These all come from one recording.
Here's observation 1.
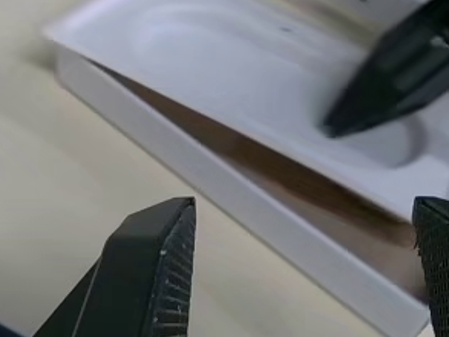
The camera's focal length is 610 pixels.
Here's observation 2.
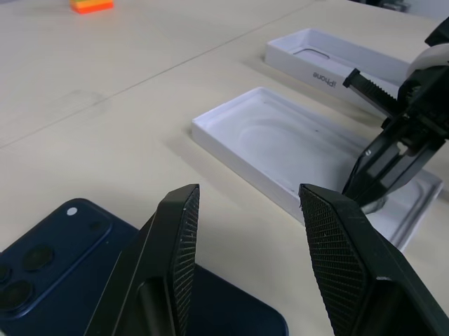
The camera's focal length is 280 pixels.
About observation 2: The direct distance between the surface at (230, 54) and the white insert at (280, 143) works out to 18.4 centimeters.
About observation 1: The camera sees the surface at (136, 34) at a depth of 26.6 centimeters.
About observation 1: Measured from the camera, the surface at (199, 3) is 28.8 centimeters away.
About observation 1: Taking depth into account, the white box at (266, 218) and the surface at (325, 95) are 6.6 centimeters apart.
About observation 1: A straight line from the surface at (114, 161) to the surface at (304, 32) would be 11.3 centimeters long.
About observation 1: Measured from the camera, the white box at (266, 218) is 21.1 centimeters away.
